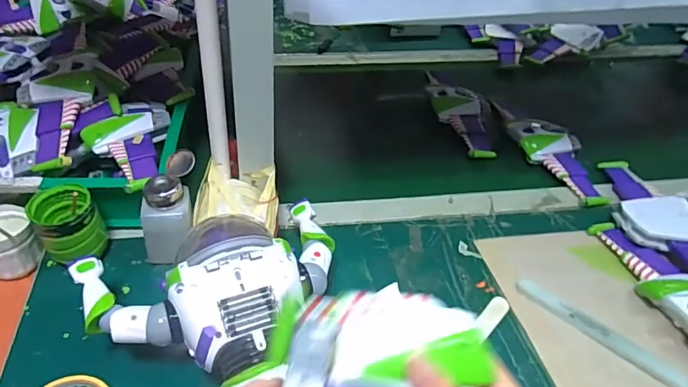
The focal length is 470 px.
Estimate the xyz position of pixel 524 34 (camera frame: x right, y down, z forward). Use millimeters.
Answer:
(379, -338, 1024)

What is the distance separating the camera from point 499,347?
1.679 feet

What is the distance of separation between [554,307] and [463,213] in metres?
0.17

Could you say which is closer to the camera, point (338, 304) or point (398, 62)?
point (338, 304)

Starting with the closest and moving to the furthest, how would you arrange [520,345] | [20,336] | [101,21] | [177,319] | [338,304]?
[338,304], [177,319], [20,336], [520,345], [101,21]

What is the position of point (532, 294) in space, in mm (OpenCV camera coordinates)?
(210, 113, 556)

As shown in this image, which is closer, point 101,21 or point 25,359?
point 25,359

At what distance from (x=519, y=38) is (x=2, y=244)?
1004mm

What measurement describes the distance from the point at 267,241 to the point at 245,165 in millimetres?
117

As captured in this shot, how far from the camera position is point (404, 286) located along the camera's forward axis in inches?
21.69

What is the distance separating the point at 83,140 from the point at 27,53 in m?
0.18

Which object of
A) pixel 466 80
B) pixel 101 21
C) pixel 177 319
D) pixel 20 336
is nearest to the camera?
pixel 177 319

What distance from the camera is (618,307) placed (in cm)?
56.5

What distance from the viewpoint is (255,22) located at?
0.41 meters

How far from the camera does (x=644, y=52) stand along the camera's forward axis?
108.5cm

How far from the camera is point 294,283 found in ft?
1.42

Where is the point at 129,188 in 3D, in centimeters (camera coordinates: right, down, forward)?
(-23.4, -0.6, 48.8)

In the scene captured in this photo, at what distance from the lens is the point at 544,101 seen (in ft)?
3.30

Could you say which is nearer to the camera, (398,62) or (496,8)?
(496,8)

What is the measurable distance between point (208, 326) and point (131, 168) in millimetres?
234

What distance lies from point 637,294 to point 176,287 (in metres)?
0.52

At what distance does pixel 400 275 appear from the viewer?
1.847 ft

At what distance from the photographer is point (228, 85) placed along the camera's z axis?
1.506 ft
